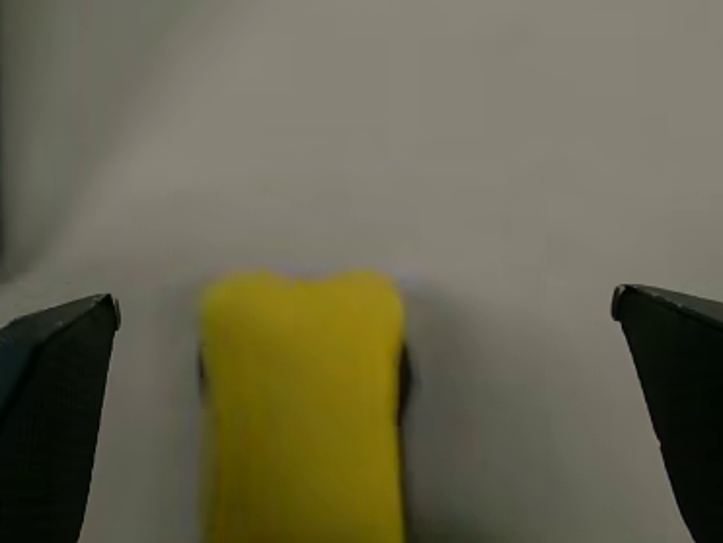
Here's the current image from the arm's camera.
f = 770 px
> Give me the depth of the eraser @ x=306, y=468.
roughly 0.118 meters
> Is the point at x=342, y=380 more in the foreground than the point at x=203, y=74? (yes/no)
yes
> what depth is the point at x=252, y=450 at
roughly 0.118 meters
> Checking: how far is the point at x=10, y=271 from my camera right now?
roughly 0.132 meters
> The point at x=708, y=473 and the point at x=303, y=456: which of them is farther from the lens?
the point at x=303, y=456
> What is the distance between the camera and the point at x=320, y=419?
roughly 0.121 meters
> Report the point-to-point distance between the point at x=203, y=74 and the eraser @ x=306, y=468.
roughly 0.076 meters
